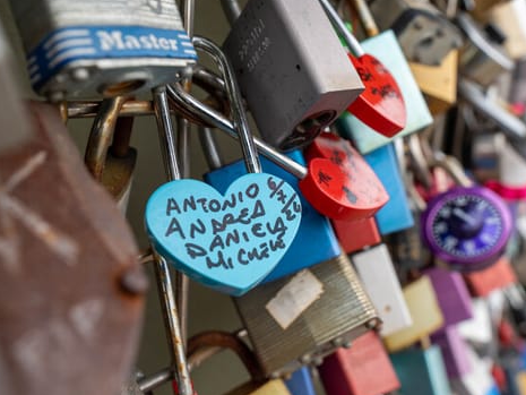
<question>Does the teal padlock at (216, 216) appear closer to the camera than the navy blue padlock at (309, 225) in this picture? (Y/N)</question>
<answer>Y</answer>
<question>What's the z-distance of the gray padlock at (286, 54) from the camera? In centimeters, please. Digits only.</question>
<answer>17.3</answer>
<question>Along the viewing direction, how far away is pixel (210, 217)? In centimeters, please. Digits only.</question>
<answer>16.4</answer>
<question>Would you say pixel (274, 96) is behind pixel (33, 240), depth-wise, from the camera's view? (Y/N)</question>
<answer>Y</answer>
